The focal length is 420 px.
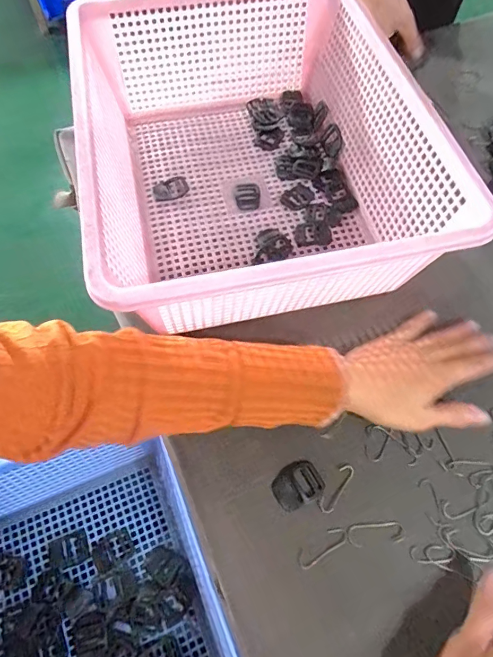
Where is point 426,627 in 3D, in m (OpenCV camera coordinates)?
(0.127, 0.211, 0.308)

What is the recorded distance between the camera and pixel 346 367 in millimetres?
338

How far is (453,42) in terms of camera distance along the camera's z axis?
2.094ft

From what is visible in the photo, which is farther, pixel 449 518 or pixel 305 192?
pixel 305 192

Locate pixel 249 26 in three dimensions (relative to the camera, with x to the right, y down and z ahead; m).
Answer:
(0.003, -0.373, 0.501)

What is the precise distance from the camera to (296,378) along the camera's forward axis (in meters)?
0.317

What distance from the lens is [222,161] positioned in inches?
20.25

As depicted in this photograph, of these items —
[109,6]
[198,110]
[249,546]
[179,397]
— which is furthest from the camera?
[198,110]

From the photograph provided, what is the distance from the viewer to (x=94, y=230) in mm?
293

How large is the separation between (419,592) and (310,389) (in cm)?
16.7

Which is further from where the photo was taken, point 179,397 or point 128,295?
point 179,397

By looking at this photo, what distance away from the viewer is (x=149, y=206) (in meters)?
0.475

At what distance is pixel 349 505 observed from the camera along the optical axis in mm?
341

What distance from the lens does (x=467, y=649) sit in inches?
10.87

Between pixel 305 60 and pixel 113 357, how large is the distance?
0.486m

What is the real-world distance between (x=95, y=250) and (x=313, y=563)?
0.281 m

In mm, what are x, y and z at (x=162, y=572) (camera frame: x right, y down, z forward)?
(-82, 239, 419)

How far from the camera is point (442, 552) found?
0.330 m

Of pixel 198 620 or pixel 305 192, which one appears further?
pixel 305 192

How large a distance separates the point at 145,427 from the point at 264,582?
14.7 centimetres

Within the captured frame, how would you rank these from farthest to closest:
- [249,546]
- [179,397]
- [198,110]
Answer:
[198,110], [249,546], [179,397]

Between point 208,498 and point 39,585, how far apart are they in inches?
8.34

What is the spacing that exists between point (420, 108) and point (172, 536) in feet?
1.570
